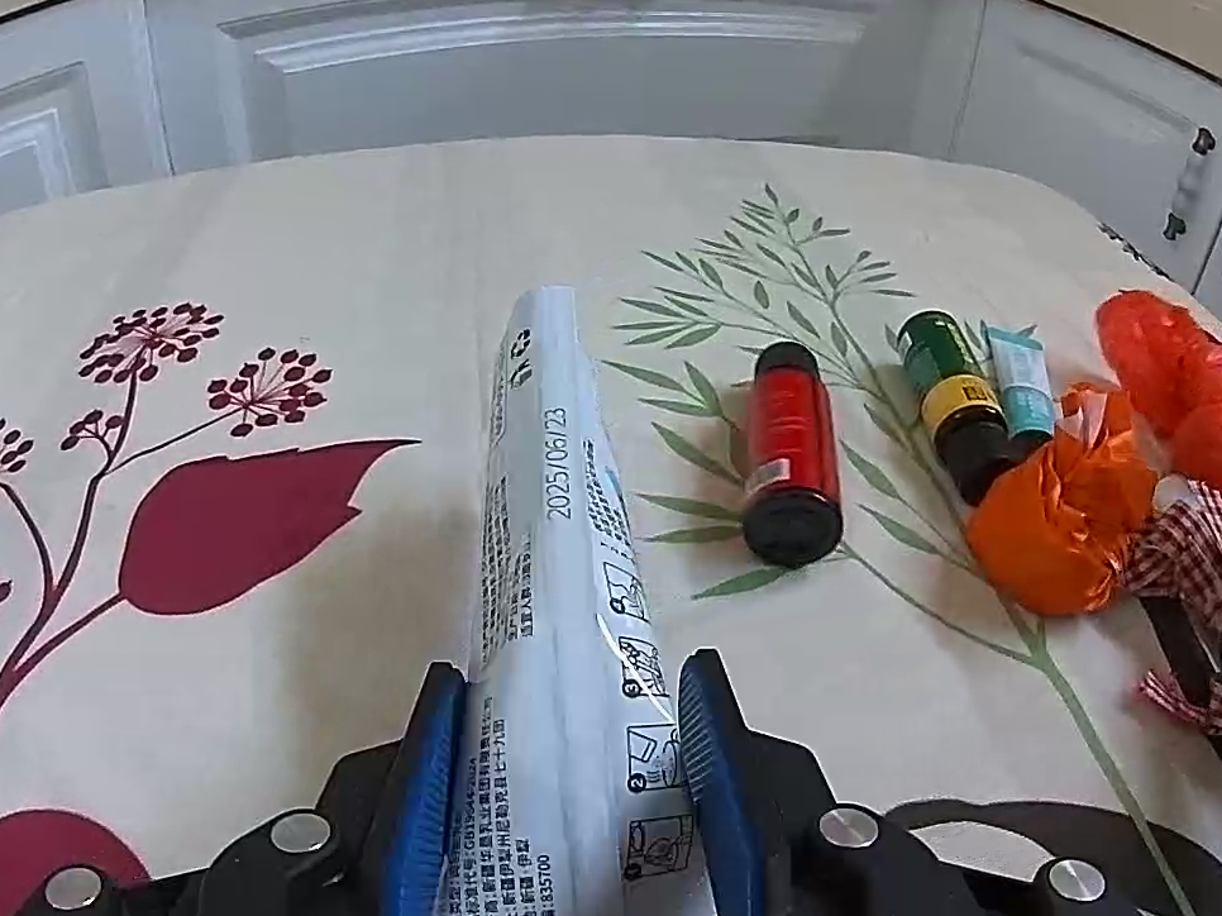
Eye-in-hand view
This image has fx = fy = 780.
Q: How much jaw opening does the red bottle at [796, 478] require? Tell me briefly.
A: About 0.020 m across.
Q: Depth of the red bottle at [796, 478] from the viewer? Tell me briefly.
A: 0.169 m or so.
